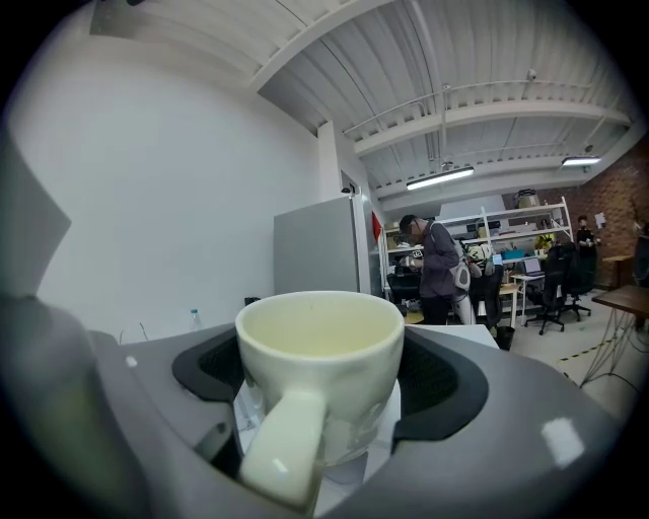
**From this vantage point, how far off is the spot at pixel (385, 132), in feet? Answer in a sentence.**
The scene depth at the spot at pixel (385, 132) is 5.2 ft.

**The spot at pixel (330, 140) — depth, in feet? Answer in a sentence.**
Measured from the camera, the spot at pixel (330, 140) is 4.9 ft away.

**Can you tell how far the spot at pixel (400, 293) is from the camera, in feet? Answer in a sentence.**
Along the camera's viewing axis, the spot at pixel (400, 293) is 6.6 ft out.

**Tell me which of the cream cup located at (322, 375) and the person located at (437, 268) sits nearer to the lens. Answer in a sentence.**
In the depth comparison of the cream cup located at (322, 375) and the person located at (437, 268), the closer one is the cream cup.

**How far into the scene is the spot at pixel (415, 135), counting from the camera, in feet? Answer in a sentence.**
The spot at pixel (415, 135) sits 4.7 ft from the camera.

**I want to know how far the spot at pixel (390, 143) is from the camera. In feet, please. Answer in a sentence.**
The camera sees the spot at pixel (390, 143) at a depth of 5.4 ft.

